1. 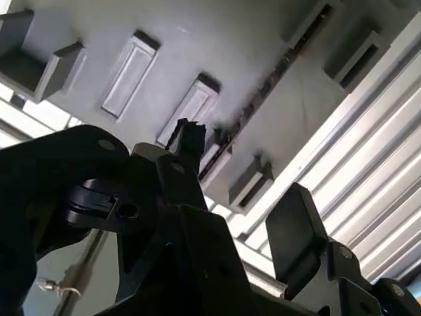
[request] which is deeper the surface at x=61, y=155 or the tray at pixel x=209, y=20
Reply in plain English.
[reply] Seen from the camera, of the surface at x=61, y=155 and the tray at pixel x=209, y=20 the further one is the tray at pixel x=209, y=20.
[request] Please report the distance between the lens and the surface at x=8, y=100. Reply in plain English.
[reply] Along the camera's viewing axis, the surface at x=8, y=100 is 28.5 cm out.
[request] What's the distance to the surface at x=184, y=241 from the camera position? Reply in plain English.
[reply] The z-distance from the camera to the surface at x=184, y=241 is 8.2 cm.
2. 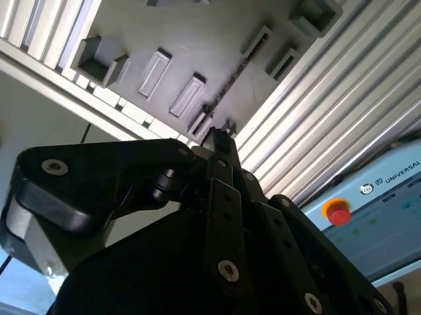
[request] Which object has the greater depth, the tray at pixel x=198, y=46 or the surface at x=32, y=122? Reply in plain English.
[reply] Between the tray at pixel x=198, y=46 and the surface at x=32, y=122, the more distant from the lens is the surface at x=32, y=122.
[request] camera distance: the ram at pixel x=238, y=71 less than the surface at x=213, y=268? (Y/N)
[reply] N
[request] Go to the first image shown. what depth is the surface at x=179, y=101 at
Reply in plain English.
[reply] The surface at x=179, y=101 appears at a camera distance of 27.0 cm.
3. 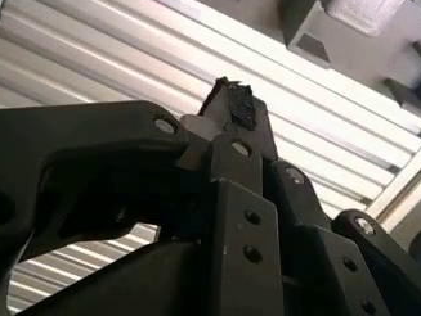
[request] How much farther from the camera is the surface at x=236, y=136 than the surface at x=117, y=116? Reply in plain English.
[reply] Along the optical axis, the surface at x=236, y=136 is offset behind the surface at x=117, y=116 by 2.1 cm.
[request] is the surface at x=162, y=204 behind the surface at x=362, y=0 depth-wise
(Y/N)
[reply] N
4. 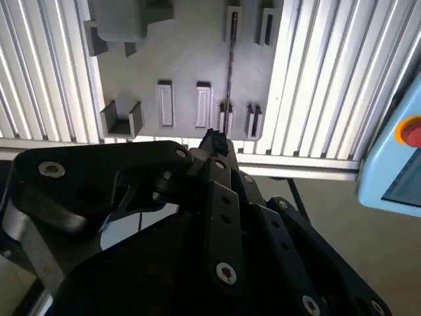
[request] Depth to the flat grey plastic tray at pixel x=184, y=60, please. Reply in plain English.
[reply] The camera is separated from the flat grey plastic tray at pixel x=184, y=60 by 30.1 cm.
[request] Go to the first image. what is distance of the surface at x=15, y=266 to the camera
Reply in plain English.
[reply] The picture puts the surface at x=15, y=266 at a depth of 6.5 cm.
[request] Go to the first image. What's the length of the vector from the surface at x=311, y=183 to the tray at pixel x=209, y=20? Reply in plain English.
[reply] In the real scene, the surface at x=311, y=183 and the tray at pixel x=209, y=20 are separated by 14.1 cm, point to point.
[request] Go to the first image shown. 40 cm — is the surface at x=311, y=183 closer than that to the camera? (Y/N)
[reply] Y
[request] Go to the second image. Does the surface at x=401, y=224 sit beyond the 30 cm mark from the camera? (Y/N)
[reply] Y
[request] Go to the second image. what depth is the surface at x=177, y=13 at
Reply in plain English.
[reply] The surface at x=177, y=13 sits 26.9 cm from the camera.
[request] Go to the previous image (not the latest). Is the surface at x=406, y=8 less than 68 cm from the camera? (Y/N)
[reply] Y
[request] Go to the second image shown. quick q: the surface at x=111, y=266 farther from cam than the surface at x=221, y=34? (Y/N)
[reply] N
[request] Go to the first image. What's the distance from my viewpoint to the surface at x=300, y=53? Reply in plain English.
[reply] The range from the camera to the surface at x=300, y=53 is 24.3 cm.
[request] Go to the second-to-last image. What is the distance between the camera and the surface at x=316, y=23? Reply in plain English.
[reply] The distance between the lens and the surface at x=316, y=23 is 35.2 cm.
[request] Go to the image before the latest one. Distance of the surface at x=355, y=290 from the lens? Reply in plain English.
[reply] The distance between the lens and the surface at x=355, y=290 is 8.4 cm.
